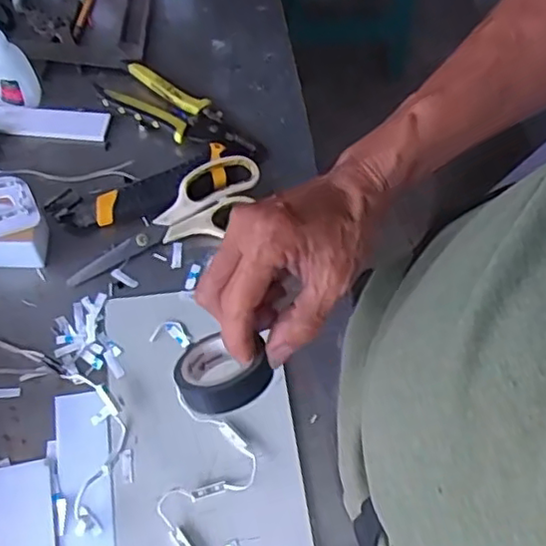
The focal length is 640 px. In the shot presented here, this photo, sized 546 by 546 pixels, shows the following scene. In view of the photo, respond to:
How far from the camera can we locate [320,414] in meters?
0.50

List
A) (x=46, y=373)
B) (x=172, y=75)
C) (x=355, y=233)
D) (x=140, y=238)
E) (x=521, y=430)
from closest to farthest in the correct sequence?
1. (x=521, y=430)
2. (x=355, y=233)
3. (x=46, y=373)
4. (x=140, y=238)
5. (x=172, y=75)

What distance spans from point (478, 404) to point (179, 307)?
12.16 inches

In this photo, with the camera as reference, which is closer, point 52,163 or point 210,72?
point 52,163

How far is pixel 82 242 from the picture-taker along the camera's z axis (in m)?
0.57

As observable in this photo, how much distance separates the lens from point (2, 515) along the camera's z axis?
452 mm

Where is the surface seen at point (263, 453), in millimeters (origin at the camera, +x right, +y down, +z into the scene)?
(-7, 135, 474)

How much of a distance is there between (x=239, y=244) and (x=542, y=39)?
227 mm

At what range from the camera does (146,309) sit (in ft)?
1.75

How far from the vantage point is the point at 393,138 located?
0.40 meters

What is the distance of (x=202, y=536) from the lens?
44.8 centimetres

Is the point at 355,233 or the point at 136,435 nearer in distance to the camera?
the point at 355,233

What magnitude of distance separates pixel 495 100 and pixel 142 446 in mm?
343

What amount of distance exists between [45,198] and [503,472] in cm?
46.0

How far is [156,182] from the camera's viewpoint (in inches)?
22.91

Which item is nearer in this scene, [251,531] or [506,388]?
[506,388]

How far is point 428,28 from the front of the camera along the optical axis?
2035 millimetres

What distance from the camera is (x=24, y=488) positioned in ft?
1.51

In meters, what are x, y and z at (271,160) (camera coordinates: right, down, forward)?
(-0.002, -0.108, 0.626)

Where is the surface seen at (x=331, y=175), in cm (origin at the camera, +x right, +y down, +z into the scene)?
(3.6, -5.9, 40.0)

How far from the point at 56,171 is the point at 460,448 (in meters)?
0.46

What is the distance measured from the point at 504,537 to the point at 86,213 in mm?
431

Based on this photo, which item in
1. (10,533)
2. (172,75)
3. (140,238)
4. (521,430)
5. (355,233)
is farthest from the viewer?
(172,75)
